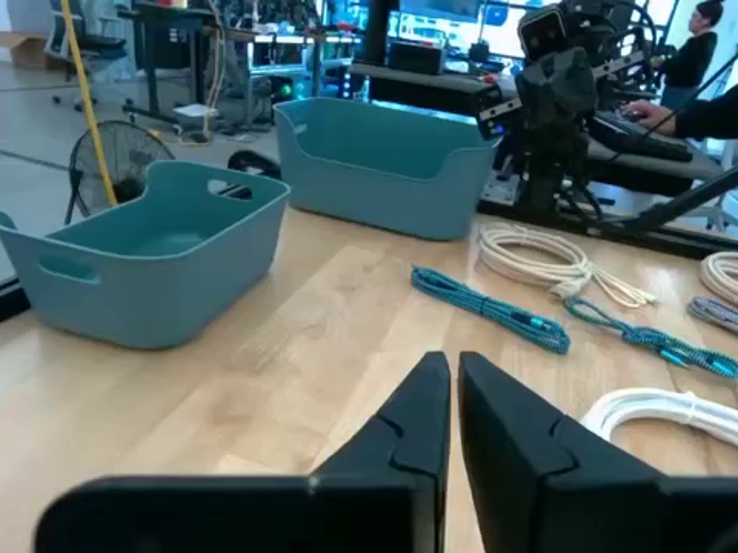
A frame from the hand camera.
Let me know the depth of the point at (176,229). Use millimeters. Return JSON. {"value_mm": 509}
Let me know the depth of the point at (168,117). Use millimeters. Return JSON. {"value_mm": 3728}
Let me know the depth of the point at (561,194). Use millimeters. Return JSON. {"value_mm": 695}
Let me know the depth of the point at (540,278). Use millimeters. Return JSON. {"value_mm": 502}
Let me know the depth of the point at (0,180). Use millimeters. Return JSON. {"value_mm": 2766}
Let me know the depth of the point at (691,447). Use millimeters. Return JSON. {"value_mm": 308}
